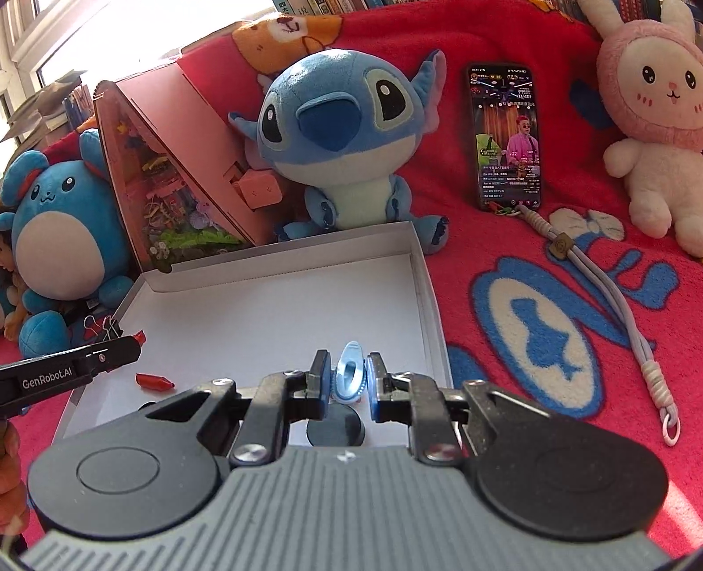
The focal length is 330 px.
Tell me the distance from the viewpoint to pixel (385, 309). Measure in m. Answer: 0.246 m.
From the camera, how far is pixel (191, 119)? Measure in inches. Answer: 10.6 in.
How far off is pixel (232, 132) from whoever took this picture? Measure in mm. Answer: 322 mm.
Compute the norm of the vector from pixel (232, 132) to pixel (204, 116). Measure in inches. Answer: 1.6 in.
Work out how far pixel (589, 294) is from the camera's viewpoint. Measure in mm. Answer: 208 mm.
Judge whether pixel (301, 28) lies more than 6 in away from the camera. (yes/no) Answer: Yes.
